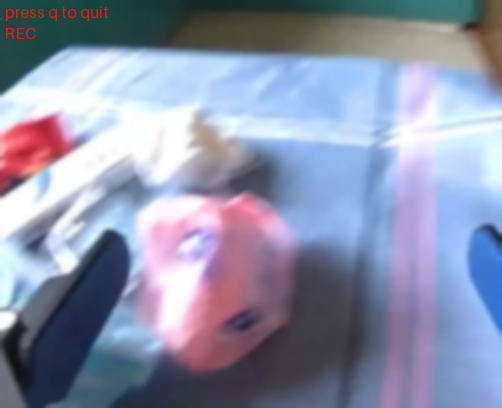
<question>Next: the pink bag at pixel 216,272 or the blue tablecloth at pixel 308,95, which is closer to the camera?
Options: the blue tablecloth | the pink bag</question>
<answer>the pink bag</answer>
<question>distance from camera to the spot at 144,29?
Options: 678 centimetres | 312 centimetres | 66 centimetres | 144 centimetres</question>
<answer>144 centimetres</answer>
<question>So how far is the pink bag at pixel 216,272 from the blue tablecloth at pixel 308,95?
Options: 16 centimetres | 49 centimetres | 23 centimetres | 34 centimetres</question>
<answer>23 centimetres</answer>
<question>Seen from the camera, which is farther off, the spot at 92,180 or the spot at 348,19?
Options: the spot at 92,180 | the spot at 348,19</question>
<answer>the spot at 348,19</answer>
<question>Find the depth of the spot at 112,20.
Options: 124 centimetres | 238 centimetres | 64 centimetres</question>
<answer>124 centimetres</answer>
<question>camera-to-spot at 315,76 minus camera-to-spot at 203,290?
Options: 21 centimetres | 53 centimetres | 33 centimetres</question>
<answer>21 centimetres</answer>
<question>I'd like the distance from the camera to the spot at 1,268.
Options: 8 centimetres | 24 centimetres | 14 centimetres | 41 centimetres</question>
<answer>24 centimetres</answer>
